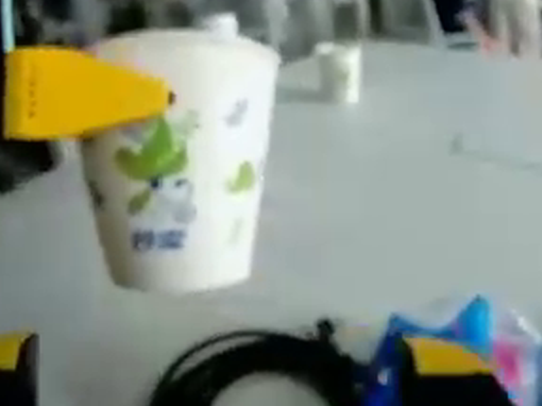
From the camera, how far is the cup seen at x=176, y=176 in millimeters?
117
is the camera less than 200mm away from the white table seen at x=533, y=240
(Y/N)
N
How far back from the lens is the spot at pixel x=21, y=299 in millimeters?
285
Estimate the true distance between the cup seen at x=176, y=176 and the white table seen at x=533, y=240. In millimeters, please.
300
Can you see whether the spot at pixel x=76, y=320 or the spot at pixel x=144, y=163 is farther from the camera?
spot at pixel x=76, y=320
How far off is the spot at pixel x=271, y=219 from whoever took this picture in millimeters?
359
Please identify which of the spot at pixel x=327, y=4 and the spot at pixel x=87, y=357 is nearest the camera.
spot at pixel x=87, y=357
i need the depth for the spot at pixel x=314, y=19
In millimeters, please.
3123
